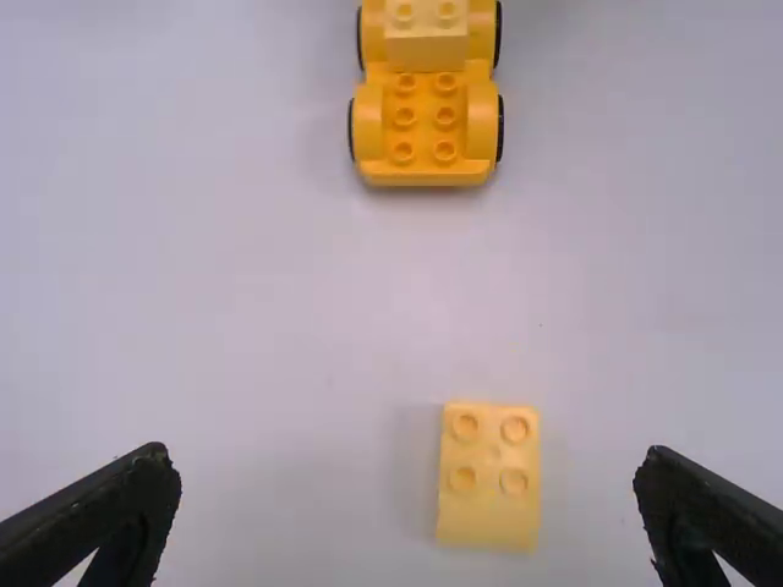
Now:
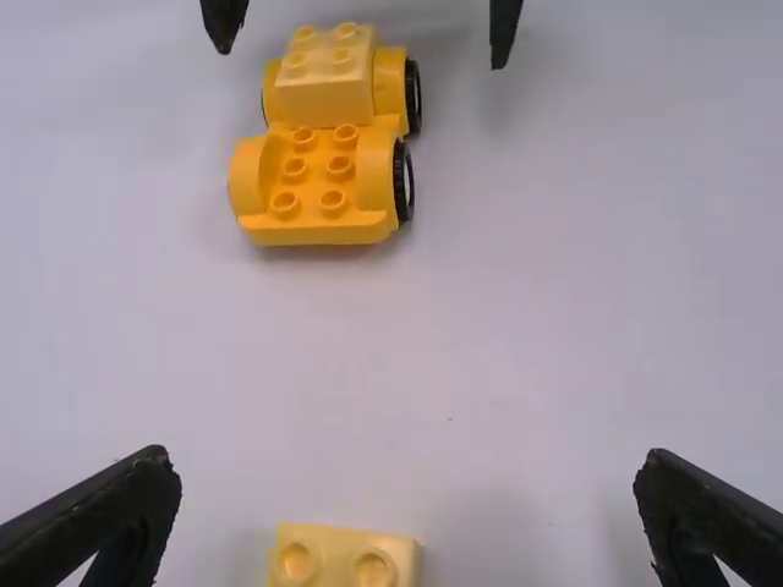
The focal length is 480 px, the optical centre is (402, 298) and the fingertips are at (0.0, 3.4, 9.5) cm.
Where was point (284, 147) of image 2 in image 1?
[392, 94]
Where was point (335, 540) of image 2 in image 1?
[493, 410]
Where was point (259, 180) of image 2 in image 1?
[382, 132]
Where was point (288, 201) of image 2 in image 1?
[406, 150]
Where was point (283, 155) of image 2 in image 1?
[393, 104]
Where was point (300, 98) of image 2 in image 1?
[408, 48]
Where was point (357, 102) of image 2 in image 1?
[459, 53]
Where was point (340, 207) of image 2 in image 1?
[452, 158]
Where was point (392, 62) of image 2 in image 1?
[484, 7]
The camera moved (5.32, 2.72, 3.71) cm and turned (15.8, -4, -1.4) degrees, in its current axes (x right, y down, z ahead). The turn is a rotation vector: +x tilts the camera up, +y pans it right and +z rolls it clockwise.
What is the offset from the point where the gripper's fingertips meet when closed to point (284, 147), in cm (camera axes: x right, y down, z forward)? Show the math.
In image 1: (392, 94)
Lens distortion: small
With the camera's turn undone = (392, 94) rotated by (-15.8, 4, 1.4) degrees = (428, 237)
Disparity in x = 428 - 284 = 144 px
Pixels from centre = 428 - 402 = 26 px
Depth = (focal length · move right - pixels from centre · move ahead) / disparity = (480 · 5.32 - 26 · 3.71) / 144 = (2553.6 - 96.46) / 144 = 2457.14 / 144 = 17.1 cm
Right of the camera = (x - centre x) · depth / focal length = (284 - 402) · 17.1 / 480 = -4.2 cm
Down from the camera = (y - centre y) · depth / focal length = (147 - 298) · 17.1 / 480 = -5.4 cm
Offset = (right, down, depth) - fingertips = (-4.2, -5.4, 17.1) - (0.0, 3.4, 9.5) = (-4.2, -8.8, 7.6) cm
Between the fingers? no
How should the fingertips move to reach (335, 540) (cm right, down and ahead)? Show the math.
In image 1: (493, 410)
Lens distortion: small
With the camera's turn undone = (493, 410) rotated by (-15.8, 4, 1.4) degrees = (536, 570)
Disparity in x = 536 - 335 = 201 px
Pixels from centre = 536 - 402 = 134 px
Depth = (focal length · move right - pixels from centre · move ahead) / disparity = (480 · 5.32 - 134 · 3.71) / 201 = (2553.6 - 497.14) / 201 = 2056.46 / 201 = 10.2 cm
Right of the camera = (x - centre x) · depth / focal length = (335 - 402) · 10.2 / 480 = -1.4 cm
Down from the camera = (y - centre y) · depth / focal length = (540 - 298) · 10.2 / 480 = 5.1 cm
Offset = (right, down, depth) - fingertips = (-1.4, 5.1, 10.2) - (0.0, 3.4, 9.5) = (-1.4, 1.7, 0.7) cm
Between the fingers? no
